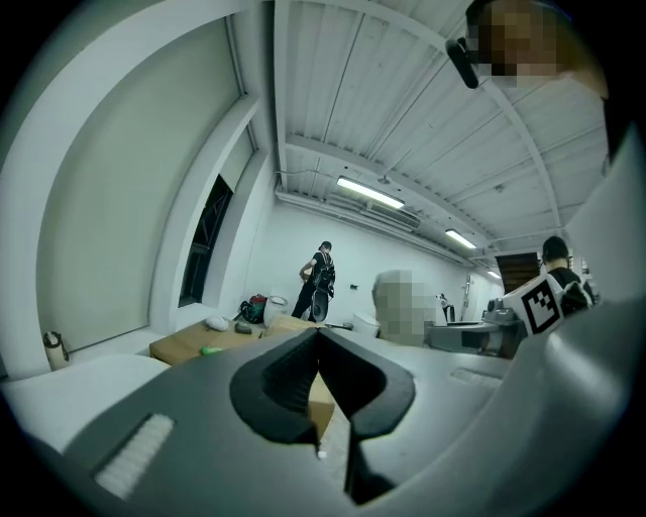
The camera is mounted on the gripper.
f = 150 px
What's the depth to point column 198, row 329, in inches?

Its depth is about 33.1 inches.

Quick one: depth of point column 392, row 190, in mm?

I'd say 2505 millimeters.

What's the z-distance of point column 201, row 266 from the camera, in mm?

Maybe 1534 millimeters.

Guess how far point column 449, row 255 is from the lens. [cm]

Roughly 370.1 centimeters from the viewpoint.

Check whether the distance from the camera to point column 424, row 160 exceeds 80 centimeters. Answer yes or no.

yes

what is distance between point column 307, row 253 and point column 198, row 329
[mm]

Best guess: 2581 millimeters.

